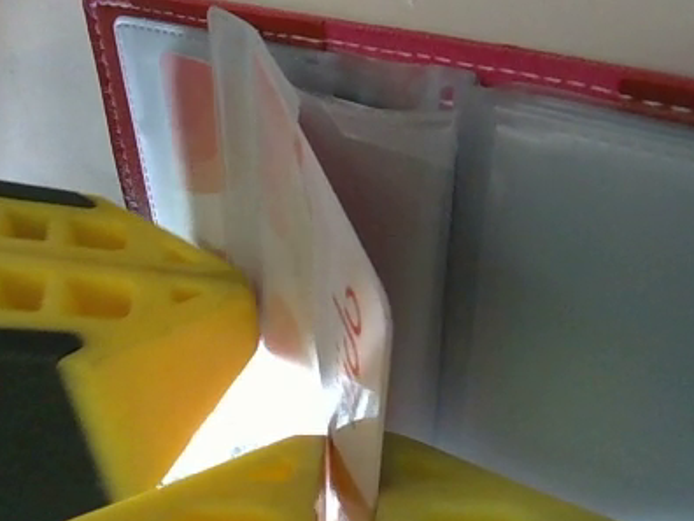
how far away is the point at (156, 64) from the camera in this shot
[inches] Use a full sentence. -> The camera sees the point at (156, 64) at a depth of 5.1 in.
Checking: how far is the point at (572, 90) from my camera right now, in inches? Use a full sentence. -> The point at (572, 90) has a depth from the camera of 3.1 in.
Estimate how far from the lens the point at (430, 190) is. [inches] Use a full sentence. -> From the viewpoint of this photo, the point at (430, 190) is 3.9 in away.
Kindly provide the distance between the point at (269, 499) and the point at (572, 90). [inches] Use a full sentence. -> In the real scene, the point at (269, 499) and the point at (572, 90) are separated by 2.2 in, point to point.
depth from camera for the point at (269, 499)
[inches] Use a full sentence. -> The point at (269, 499) appears at a camera distance of 2.9 in.
Work out how far the point at (56, 167) is from the camera's viewpoint. [inches] Use a full sentence. -> In camera coordinates, the point at (56, 167) has a depth of 7.1 in.
What's the camera depth reading for the point at (70, 407), in inches? Use a full sentence. -> Measured from the camera, the point at (70, 407) is 3.9 in away.
